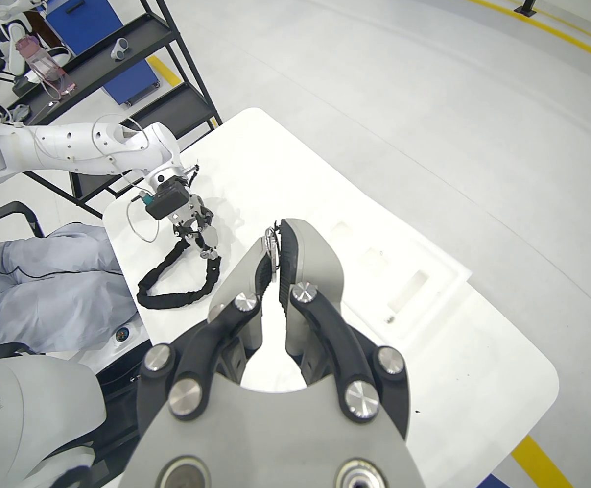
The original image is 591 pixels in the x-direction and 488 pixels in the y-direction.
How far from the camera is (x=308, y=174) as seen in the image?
60.7 cm

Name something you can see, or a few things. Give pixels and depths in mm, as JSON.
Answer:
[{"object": "small metal key", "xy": [271, 243], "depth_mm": 114}]

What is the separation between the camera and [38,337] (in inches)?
25.42

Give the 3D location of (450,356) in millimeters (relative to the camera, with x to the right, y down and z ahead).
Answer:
(282, 206, 430)

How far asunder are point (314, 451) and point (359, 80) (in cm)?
194.7

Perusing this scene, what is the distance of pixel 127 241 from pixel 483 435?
2.878 feet

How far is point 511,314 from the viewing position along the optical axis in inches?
37.35

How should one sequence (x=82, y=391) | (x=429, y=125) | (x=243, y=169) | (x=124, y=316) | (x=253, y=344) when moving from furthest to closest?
(x=429, y=125), (x=124, y=316), (x=243, y=169), (x=82, y=391), (x=253, y=344)

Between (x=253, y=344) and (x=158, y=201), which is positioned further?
(x=158, y=201)

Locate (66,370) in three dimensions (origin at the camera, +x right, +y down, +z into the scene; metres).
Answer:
(-0.472, 0.262, 0.434)

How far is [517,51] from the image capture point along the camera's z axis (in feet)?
4.95

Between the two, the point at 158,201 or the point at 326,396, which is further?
the point at 158,201

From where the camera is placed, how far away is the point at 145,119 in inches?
45.68

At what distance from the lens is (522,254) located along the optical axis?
40.35 inches

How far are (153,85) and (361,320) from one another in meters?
2.43

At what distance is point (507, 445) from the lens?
36.8 cm

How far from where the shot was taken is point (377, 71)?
1564 millimetres

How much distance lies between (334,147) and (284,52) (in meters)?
1.11
